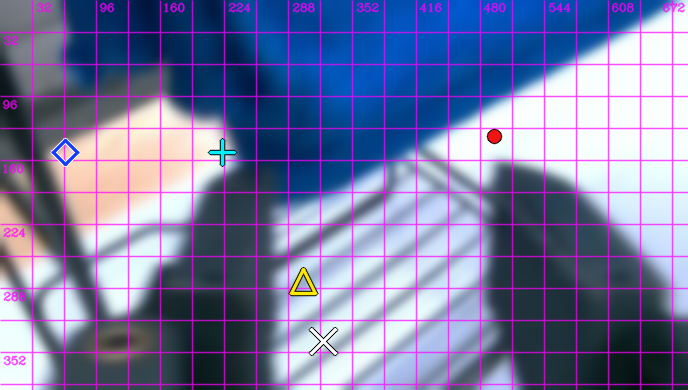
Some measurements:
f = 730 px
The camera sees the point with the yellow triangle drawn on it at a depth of 37.1 centimetres.
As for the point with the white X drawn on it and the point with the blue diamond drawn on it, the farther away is the point with the blue diamond drawn on it.
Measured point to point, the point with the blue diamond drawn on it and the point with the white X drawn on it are 22.1 centimetres apart.
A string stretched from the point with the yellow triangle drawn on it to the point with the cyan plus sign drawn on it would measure 11.4 centimetres.
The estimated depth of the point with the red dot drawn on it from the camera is 45.6 centimetres.
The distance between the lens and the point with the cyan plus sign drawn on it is 44.5 centimetres.
